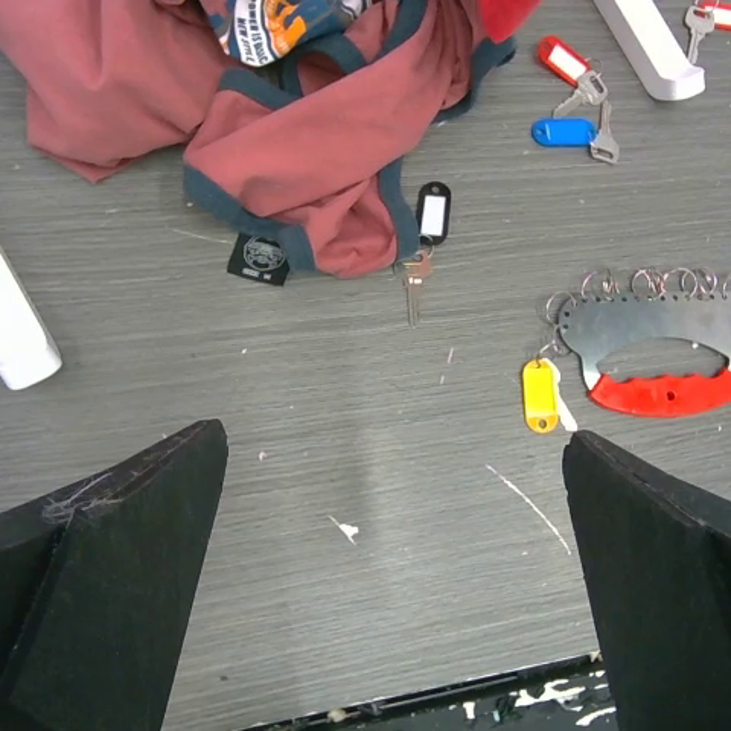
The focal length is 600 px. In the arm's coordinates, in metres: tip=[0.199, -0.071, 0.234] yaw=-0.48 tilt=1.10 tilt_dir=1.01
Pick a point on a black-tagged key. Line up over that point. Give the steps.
Black-tagged key: at (433, 215)
Going straight down, the gripper lands at: (337, 470)
Error right in the picture ≈ 0.059 m
Error up in the picture ≈ 0.169 m
Picture right, in the arm's axes = (cos(yaw), sin(yaw)) = (cos(-0.48), sin(-0.48)) = (0.887, -0.462)
Picture up, in the arm's axes = (-sin(yaw), cos(yaw)) = (0.462, 0.887)
Move = error right * picture right + error up * picture up = 0.059 * (0.887, -0.462) + 0.169 * (0.462, 0.887) = (0.130, 0.123) m
Goal = tip + move = (0.199, -0.071) + (0.130, 0.123) = (0.329, 0.052) m
Length of the move = sqrt(0.130^2 + 0.123^2) = 0.179 m
Lined up to begin with (within 0.02 m)? 0.179 >= 0.02, so no
